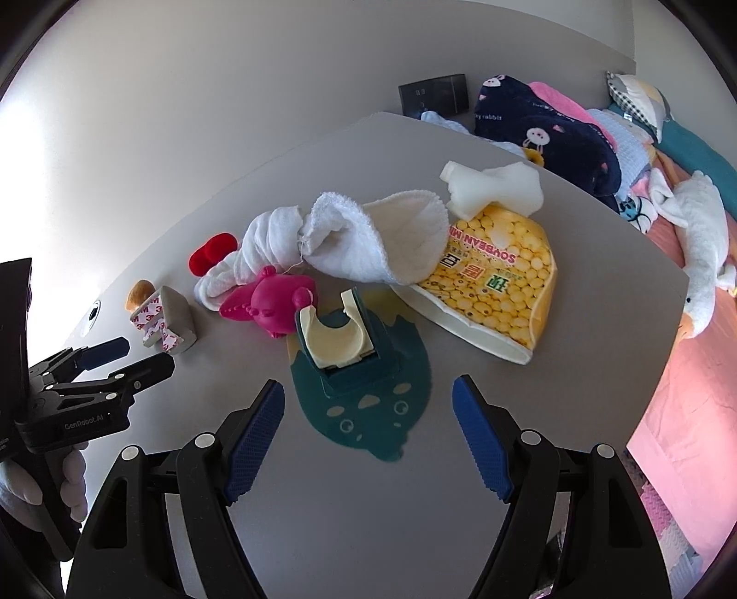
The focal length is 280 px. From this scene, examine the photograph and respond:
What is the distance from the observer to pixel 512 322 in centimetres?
13.1

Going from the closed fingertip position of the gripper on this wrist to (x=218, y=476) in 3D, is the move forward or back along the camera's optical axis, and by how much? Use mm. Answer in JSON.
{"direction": "back", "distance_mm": 70}

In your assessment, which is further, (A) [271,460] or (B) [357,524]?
(A) [271,460]

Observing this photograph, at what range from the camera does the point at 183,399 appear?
0.565ft

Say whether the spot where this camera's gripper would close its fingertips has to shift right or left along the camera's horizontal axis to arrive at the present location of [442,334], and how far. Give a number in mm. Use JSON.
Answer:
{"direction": "right", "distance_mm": 43}

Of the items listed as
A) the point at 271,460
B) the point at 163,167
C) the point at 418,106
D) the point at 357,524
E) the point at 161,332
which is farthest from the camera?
the point at 418,106

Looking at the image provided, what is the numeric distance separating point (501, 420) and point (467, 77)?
63.4 cm

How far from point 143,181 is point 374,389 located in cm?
39.6

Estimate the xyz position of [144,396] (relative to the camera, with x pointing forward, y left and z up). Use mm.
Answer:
(181, 196, -76)

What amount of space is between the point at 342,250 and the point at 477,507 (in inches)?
6.38

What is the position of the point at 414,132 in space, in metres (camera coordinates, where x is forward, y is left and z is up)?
(0.324, -0.062, 0.239)

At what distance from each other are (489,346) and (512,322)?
1.8 centimetres

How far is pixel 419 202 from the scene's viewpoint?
0.159 metres

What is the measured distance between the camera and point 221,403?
16.5cm

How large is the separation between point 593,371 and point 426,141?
0.308 metres

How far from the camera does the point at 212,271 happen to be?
0.631 feet

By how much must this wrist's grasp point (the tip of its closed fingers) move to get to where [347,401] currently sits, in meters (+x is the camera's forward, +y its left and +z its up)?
(0.023, 0.013, -0.015)

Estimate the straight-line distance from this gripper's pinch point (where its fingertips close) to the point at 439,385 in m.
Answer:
0.042

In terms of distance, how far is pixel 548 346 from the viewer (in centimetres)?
14.2

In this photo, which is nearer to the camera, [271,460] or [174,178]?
[271,460]

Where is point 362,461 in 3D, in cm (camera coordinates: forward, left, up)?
(13.2, 0.3, -7.9)

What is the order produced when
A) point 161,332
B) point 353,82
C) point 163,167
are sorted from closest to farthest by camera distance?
point 161,332, point 163,167, point 353,82

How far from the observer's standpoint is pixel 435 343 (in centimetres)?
16.0

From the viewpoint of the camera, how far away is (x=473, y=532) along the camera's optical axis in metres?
0.099

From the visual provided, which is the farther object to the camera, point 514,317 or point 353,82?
point 353,82

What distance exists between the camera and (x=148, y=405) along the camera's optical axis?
17.5 centimetres
